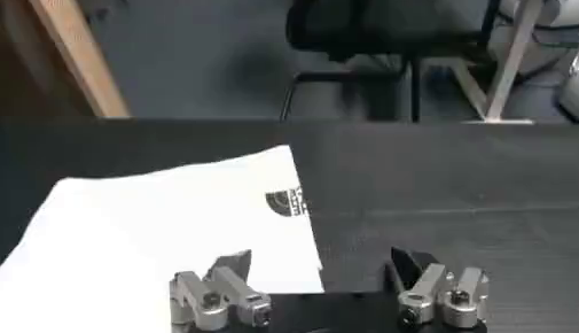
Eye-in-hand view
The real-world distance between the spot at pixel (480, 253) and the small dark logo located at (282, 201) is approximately 5 inches.
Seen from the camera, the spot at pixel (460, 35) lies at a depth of 89 inches.
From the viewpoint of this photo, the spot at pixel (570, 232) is 9 inches away.
